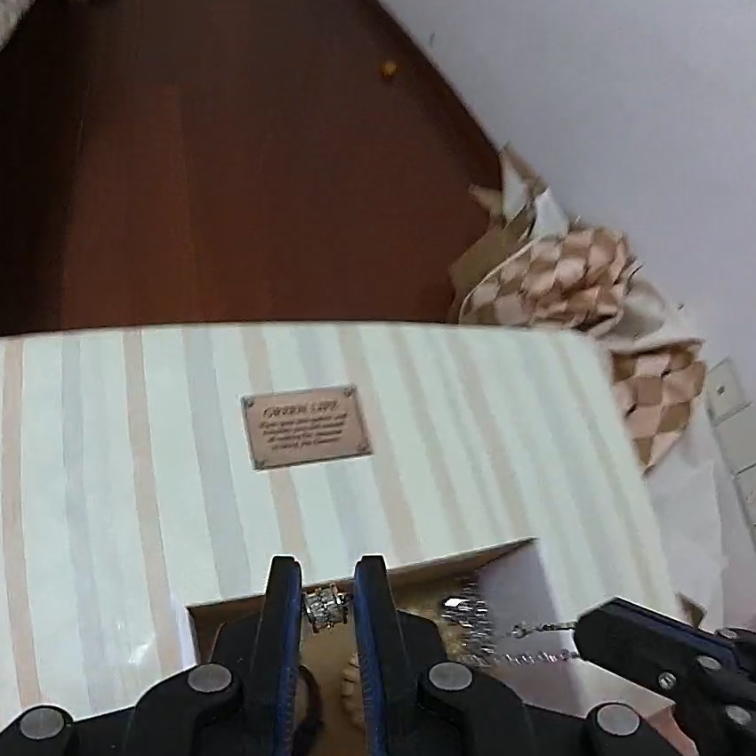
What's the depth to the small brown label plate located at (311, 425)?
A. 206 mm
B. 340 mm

B. 340 mm

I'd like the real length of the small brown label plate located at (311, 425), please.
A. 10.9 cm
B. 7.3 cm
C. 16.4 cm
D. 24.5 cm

B. 7.3 cm

